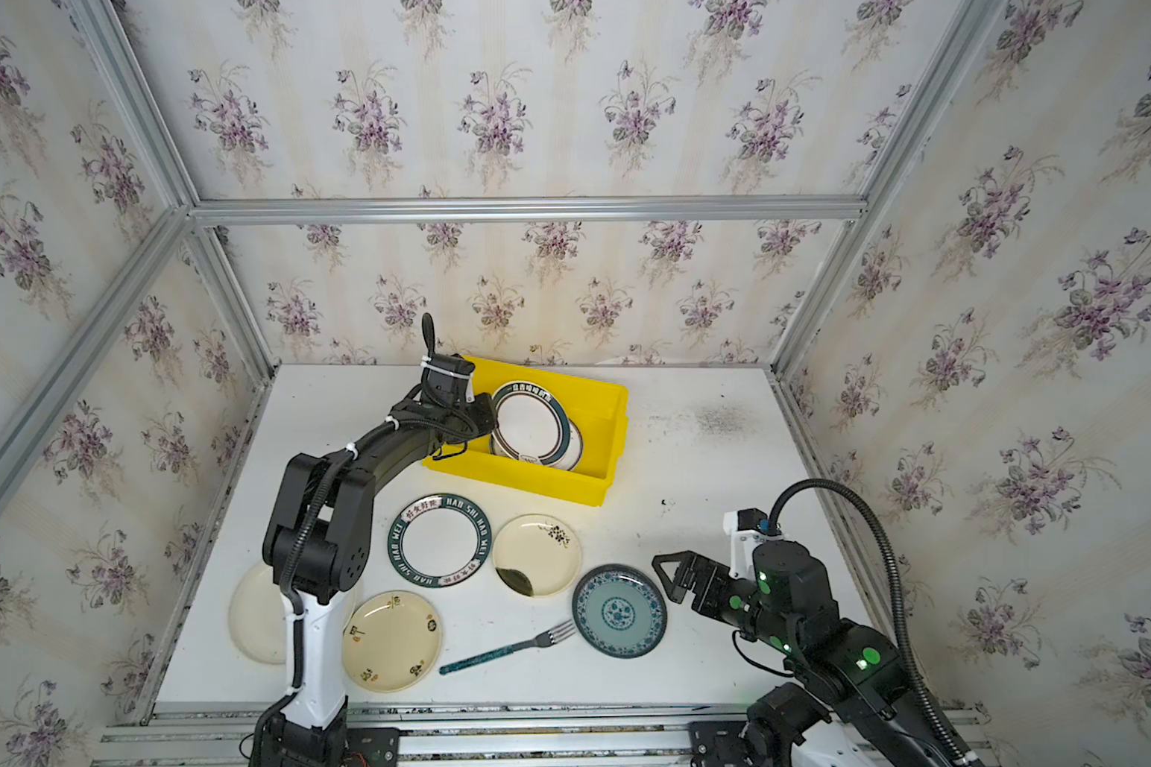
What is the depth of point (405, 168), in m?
0.983
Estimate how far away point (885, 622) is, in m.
0.893
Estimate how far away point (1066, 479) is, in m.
0.672
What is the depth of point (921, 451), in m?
0.899
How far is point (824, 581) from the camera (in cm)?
55.6
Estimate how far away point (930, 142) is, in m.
0.880
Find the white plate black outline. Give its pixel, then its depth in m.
(571, 458), 1.037 m
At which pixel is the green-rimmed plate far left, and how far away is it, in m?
(531, 424), 1.081 m
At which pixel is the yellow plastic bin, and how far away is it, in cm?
(601, 408), 111.6 cm
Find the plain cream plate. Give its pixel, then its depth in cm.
(259, 601), 88.2 cm
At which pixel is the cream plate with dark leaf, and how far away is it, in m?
(535, 554), 0.927 m
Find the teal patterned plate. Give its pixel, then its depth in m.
(618, 610), 0.877 m
